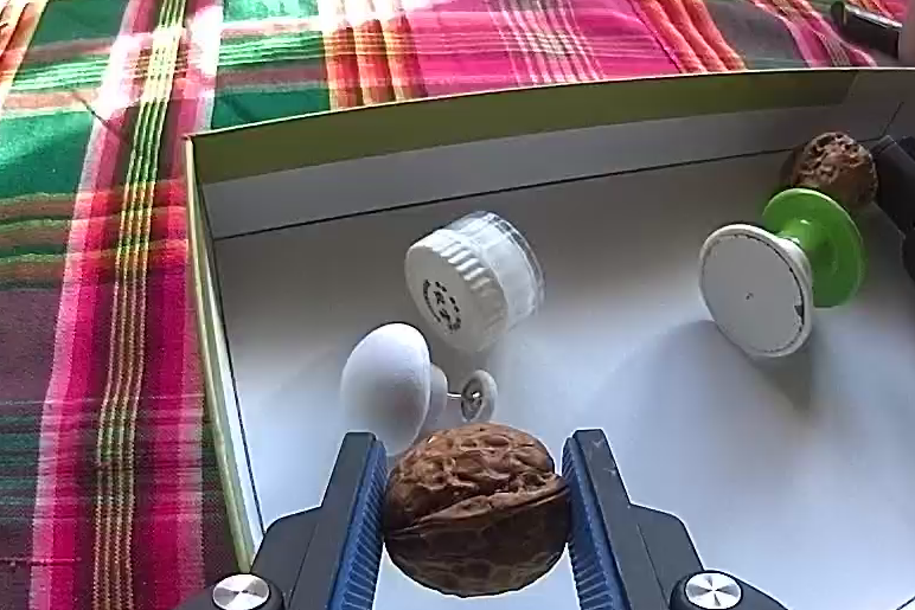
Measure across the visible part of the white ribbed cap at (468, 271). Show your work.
Real span: about 2.6 cm
Opposite edges: (444, 226), (504, 338)
Apparent span = sqrt((504 - 444)^2 + (338 - 226)^2) = 127 px
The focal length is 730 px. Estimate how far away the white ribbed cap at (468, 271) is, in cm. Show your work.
Distance from the camera = focal length * real span / apparent span = 730 * 2.6 / 127 = 14.9 cm
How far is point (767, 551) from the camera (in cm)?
14.1
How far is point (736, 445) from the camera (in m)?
0.157
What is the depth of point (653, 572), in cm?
8.2
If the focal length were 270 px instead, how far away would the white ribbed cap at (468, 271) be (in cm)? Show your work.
Distance from the camera = focal length * real span / apparent span = 270 * 2.6 / 127 = 5.5 cm
